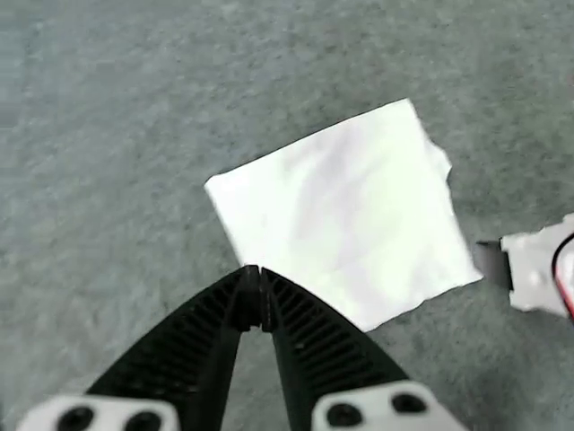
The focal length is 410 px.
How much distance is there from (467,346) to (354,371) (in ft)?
0.866

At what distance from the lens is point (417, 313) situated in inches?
12.11

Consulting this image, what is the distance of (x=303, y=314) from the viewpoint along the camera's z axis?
0.346 ft

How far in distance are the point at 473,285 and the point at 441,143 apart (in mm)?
117

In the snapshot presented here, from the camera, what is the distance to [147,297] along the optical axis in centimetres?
28.9

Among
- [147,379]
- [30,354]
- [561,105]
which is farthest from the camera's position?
[561,105]

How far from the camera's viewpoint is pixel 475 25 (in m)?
0.366

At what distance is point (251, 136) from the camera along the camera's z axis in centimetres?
31.9

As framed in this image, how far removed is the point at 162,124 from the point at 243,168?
0.070 meters

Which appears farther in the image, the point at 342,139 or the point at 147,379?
the point at 342,139

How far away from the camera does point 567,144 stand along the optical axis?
1.162ft

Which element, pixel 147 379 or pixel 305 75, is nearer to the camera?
pixel 147 379

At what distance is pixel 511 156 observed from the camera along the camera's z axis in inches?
13.55

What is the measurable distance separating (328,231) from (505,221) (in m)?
0.147

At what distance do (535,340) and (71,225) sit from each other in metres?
0.358

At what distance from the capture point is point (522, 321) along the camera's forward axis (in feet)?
1.037

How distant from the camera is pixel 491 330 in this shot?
31.1cm

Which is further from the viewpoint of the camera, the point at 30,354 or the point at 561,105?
the point at 561,105

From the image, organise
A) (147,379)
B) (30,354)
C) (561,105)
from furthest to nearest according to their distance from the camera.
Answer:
(561,105) → (30,354) → (147,379)

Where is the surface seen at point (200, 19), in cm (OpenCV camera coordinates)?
(-6.2, -15.5, 33.3)

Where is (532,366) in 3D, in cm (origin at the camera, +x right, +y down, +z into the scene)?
(19.4, 11.8, 31.0)

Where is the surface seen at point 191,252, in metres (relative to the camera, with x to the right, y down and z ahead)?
(-0.062, 0.031, 0.298)

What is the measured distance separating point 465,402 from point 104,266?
279mm
